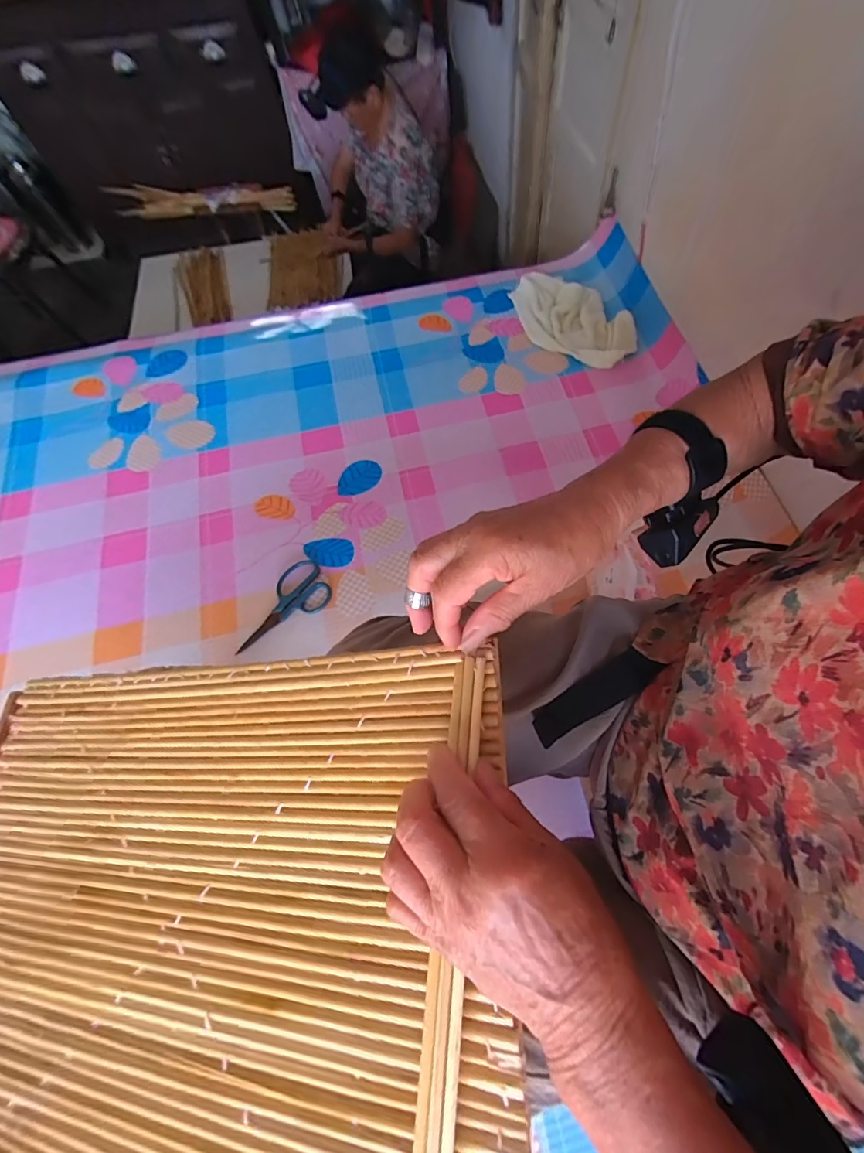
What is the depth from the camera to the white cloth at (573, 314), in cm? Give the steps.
Edge pixels: (509, 297), (637, 346)
Real size parallel to the image plane ~ 29.2 cm
Apparent size = sqrt((637 - 509)**2 + (346 - 297)**2) = 137 px
Focal length ~ 450 px
Depth = focal length * real size / apparent size = 450 * 29.2 / 137 = 95.9 cm
